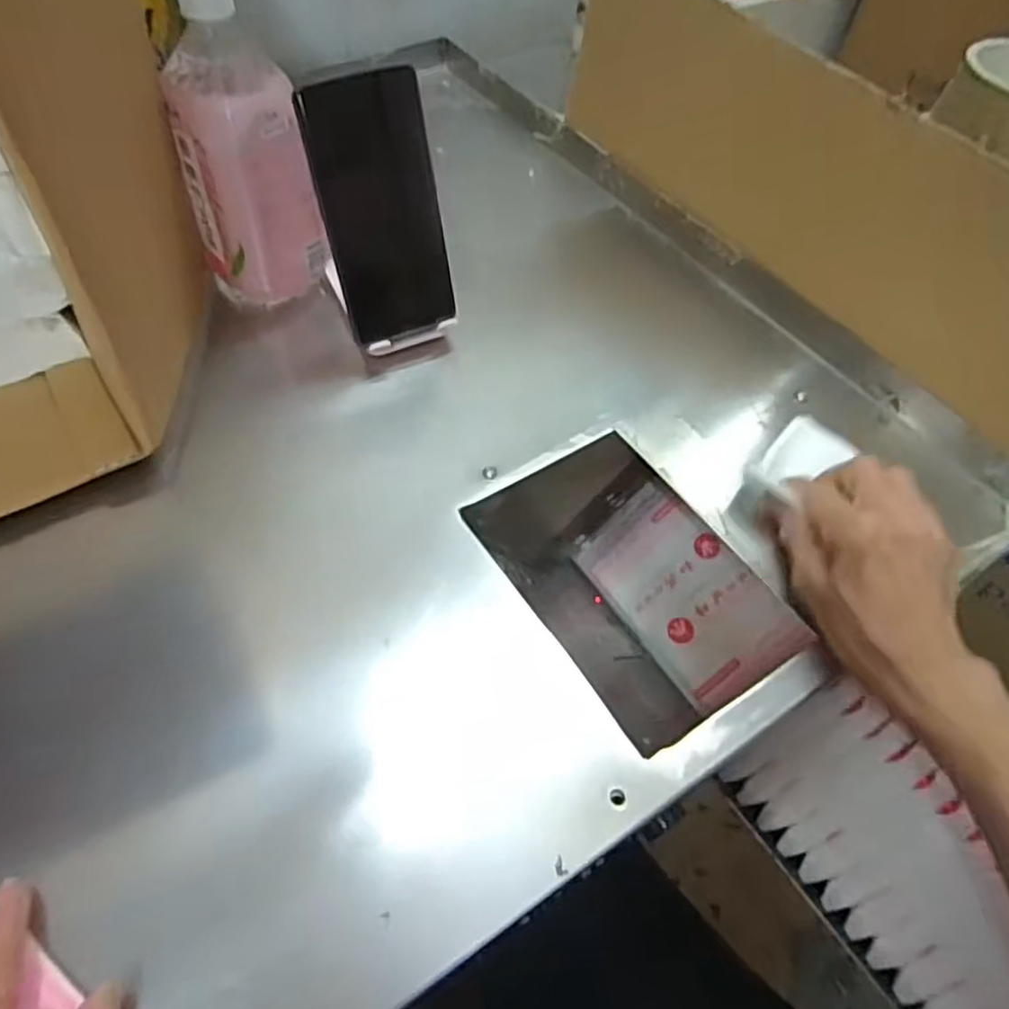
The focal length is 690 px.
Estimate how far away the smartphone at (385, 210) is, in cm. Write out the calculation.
Opposite edges: (349, 72), (410, 349)
Actual size parallel to the image plane ≈ 18.4 cm
Size in the image = √((410 − 349)² + (349 − 72)²) = 284 px
Depth = focal length × actual size ÷ size in the image = 690 × 18.4 ÷ 284 = 44.7 cm
